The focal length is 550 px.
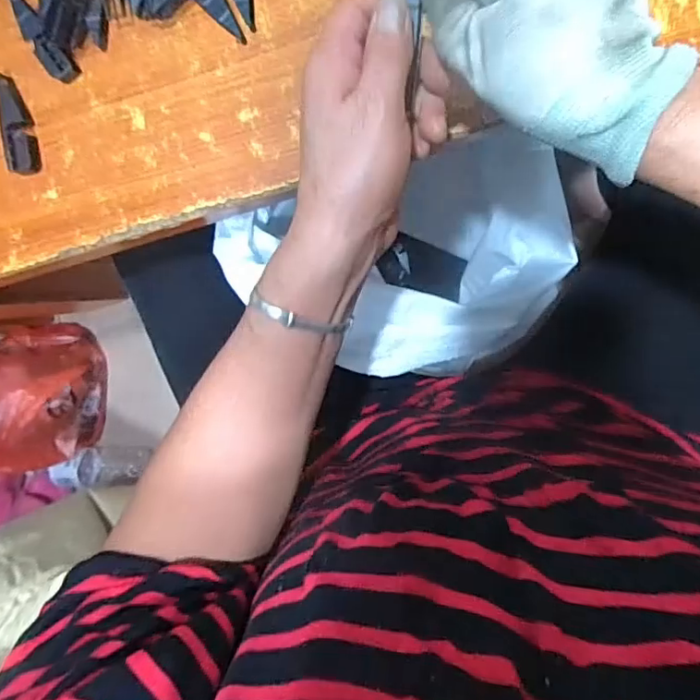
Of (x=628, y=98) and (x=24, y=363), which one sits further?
(x=24, y=363)

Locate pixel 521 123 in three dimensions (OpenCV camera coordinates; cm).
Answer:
(7.7, -10.2, 22.8)

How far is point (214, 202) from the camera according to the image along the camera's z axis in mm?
367

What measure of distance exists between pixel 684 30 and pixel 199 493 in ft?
1.288

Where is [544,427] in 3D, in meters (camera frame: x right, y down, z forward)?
(0.124, 0.047, 0.338)

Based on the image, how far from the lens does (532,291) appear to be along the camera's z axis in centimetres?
43.8

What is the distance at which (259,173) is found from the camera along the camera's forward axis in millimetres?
358

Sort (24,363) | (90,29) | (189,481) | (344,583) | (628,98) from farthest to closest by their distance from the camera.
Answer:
1. (24,363)
2. (90,29)
3. (189,481)
4. (344,583)
5. (628,98)

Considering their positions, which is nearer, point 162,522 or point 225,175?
point 162,522

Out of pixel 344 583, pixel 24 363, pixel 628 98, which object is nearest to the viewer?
pixel 628 98

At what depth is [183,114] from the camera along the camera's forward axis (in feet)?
1.195

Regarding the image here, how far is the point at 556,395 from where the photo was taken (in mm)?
382

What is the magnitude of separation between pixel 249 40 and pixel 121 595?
1.071ft

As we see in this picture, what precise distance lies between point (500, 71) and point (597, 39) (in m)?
0.040

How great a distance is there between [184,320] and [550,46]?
413 millimetres

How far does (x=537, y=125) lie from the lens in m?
0.223

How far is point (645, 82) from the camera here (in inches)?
7.81

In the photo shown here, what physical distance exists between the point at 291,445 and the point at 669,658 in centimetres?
19.6

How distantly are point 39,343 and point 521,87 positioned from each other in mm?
969

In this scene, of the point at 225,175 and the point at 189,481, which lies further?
the point at 225,175

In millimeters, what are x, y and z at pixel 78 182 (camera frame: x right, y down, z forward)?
(-180, -115, 382)

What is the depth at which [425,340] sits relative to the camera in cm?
44.3

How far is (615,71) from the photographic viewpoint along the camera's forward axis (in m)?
0.201
